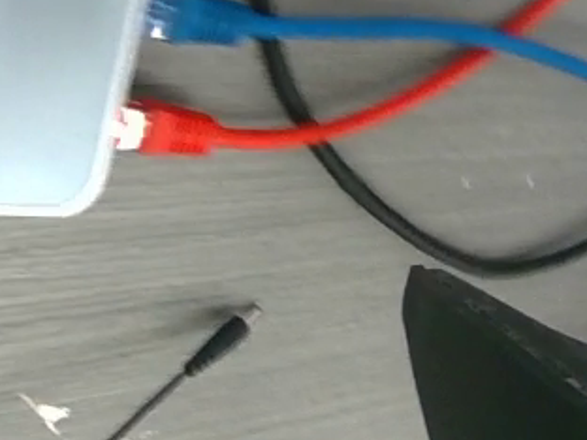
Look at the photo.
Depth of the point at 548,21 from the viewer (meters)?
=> 0.289 meters
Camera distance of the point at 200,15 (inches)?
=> 7.9 inches
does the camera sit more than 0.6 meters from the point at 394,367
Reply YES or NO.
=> NO
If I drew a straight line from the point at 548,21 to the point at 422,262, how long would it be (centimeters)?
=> 9.7 centimeters
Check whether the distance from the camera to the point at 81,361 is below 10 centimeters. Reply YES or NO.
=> NO
